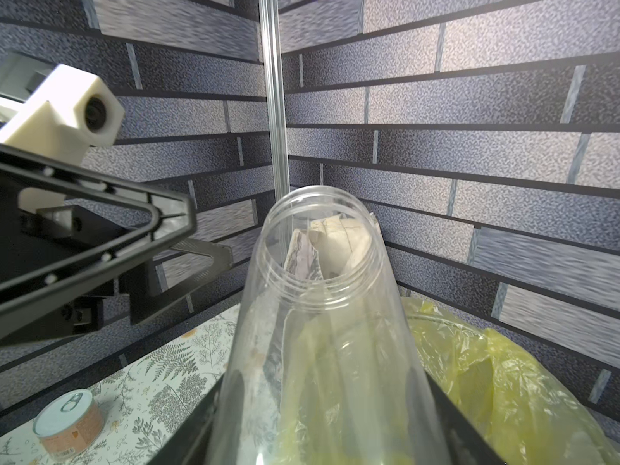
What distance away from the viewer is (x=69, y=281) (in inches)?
3.64

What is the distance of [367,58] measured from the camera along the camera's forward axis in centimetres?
57.3

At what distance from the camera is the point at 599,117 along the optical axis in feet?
1.190

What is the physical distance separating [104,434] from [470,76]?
34.88 inches

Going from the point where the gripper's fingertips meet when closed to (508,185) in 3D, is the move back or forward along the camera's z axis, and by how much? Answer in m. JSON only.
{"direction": "forward", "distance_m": 0.364}

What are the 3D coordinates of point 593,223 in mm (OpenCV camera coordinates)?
(456, -14, 395)

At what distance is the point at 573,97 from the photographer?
0.375m

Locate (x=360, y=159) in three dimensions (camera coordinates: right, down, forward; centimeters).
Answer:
(13.1, -17.2, 65.3)

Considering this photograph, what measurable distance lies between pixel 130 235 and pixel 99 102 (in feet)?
0.360

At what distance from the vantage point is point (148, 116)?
0.567m

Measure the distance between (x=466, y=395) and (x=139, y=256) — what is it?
323 mm

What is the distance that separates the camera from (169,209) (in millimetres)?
110

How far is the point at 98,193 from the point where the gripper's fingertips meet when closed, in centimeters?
10.8

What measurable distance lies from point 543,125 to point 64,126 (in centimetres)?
58.5

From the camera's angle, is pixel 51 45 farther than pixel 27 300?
Yes

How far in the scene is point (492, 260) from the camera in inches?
20.07

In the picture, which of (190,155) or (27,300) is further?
(190,155)

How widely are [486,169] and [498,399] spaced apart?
0.377 m

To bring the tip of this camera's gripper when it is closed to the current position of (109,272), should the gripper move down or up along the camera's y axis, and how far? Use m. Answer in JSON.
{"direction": "up", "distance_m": 0.037}

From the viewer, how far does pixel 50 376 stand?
0.558 metres

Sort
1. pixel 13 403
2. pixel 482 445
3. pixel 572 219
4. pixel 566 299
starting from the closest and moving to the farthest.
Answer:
pixel 482 445 < pixel 572 219 < pixel 566 299 < pixel 13 403

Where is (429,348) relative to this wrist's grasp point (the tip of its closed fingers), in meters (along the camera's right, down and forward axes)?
(0.132, 0.073, 0.196)

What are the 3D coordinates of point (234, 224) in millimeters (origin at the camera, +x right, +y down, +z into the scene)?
(-221, -23, 785)

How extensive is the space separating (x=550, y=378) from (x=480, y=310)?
0.356m

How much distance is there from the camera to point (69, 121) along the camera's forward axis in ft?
0.490

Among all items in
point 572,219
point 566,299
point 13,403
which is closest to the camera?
point 572,219

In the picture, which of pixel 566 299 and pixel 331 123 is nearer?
pixel 566 299
